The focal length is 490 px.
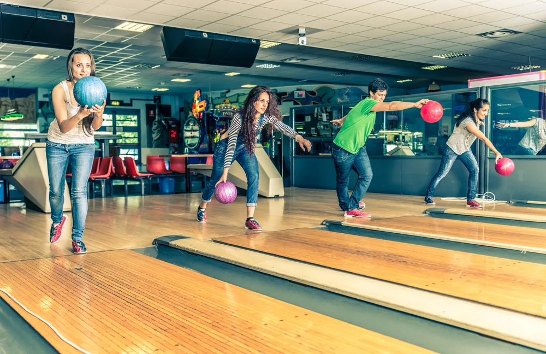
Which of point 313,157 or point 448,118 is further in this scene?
point 313,157

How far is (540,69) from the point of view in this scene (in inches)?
559

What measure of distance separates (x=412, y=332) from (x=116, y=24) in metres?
8.67

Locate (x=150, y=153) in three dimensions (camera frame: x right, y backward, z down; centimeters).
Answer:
(-486, -1961, -92)

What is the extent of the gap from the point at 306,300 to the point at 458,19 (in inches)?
317

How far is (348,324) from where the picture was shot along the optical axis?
73.4 inches

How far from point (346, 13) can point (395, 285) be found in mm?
6914

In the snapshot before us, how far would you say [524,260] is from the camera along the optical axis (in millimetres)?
3078

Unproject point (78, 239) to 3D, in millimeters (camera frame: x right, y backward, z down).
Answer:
(-1339, -3414, 428)

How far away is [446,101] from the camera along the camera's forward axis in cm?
734

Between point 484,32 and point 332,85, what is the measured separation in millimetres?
7616

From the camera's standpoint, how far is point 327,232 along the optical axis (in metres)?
4.03

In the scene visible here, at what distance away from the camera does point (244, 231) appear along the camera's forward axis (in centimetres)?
432

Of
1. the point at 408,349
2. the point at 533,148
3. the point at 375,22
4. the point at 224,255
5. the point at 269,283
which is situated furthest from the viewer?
the point at 375,22

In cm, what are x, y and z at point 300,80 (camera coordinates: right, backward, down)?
(91, -1633, -318)

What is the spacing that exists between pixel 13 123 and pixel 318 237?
53.4ft

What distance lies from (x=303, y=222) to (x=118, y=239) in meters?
1.78

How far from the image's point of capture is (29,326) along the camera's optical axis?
6.37ft

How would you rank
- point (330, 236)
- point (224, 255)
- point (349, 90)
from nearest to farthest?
point (224, 255) → point (330, 236) → point (349, 90)

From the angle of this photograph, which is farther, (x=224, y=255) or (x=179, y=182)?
(x=179, y=182)

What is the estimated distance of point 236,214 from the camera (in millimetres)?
5586

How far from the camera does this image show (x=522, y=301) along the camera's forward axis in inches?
82.8

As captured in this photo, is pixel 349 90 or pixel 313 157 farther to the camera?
pixel 349 90
